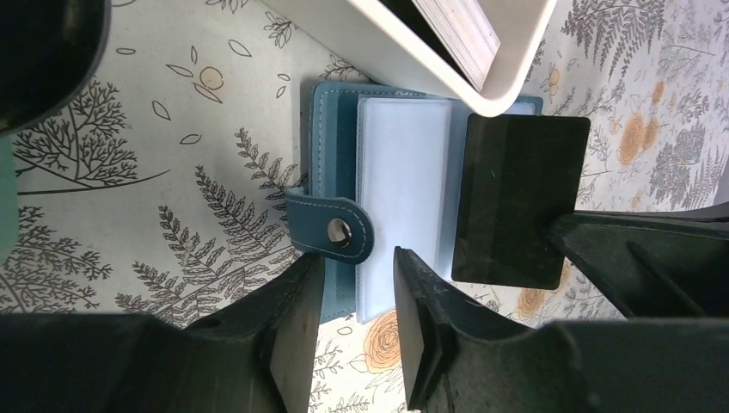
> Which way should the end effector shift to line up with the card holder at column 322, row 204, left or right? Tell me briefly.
Looks like left.
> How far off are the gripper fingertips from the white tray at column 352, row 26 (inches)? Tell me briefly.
Roughly 3 inches.
